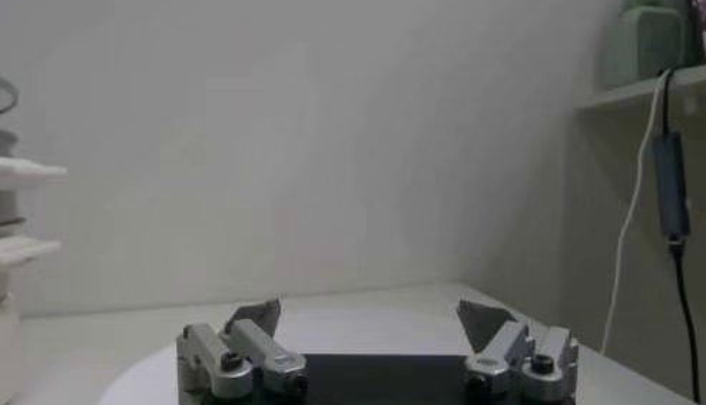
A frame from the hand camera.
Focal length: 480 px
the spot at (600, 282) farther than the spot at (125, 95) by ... 6.0 in
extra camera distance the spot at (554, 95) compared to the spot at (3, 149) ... 16.4 in
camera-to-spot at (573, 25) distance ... 30.2 in
